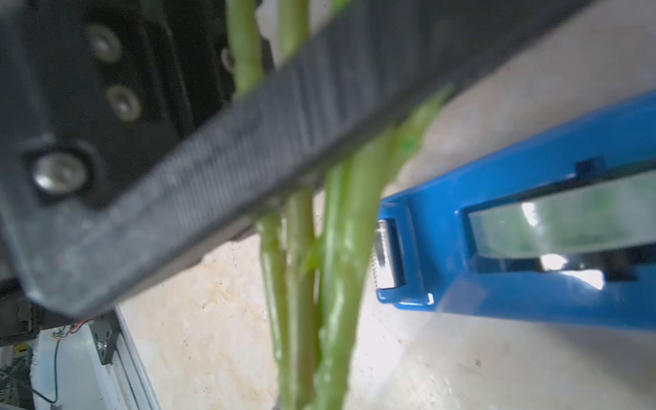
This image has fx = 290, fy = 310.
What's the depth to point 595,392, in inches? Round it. 4in.
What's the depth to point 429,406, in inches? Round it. 6in.
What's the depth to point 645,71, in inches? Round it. 4in.
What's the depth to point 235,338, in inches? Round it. 9in.
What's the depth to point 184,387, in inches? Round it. 11in.
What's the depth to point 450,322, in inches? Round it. 5in.
